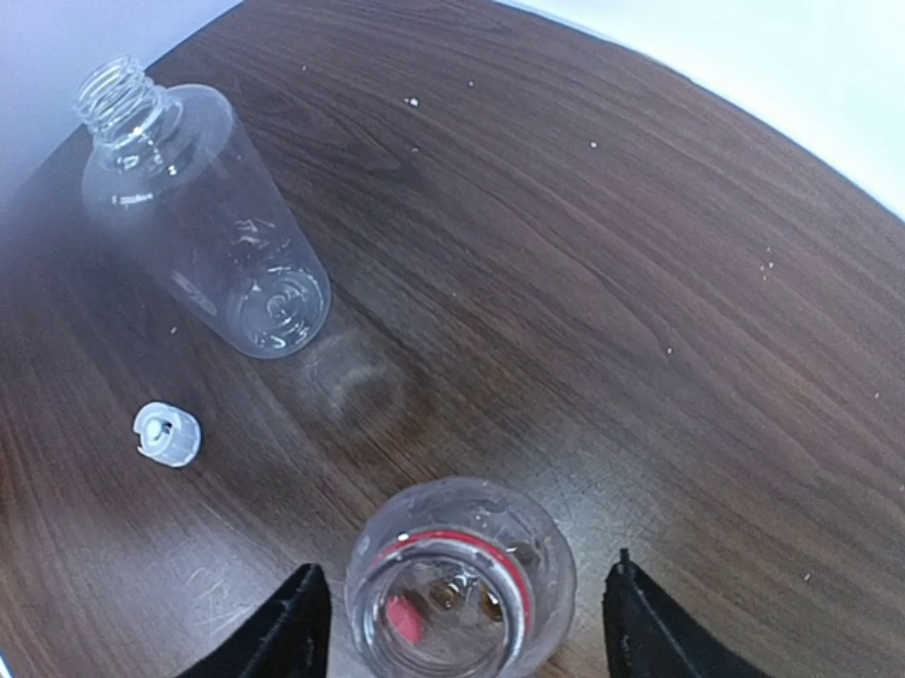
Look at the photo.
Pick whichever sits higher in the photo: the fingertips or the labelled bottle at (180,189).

The labelled bottle at (180,189)

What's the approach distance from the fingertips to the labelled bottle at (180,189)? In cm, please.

Approx. 8.3 centimeters

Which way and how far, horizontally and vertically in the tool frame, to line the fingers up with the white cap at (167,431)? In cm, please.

15.8 centimeters left and 4.8 centimeters down

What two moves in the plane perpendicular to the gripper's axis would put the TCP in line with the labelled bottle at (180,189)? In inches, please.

3.8 inches left and 3.0 inches up

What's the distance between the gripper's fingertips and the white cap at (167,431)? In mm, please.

Approx. 204 millimeters

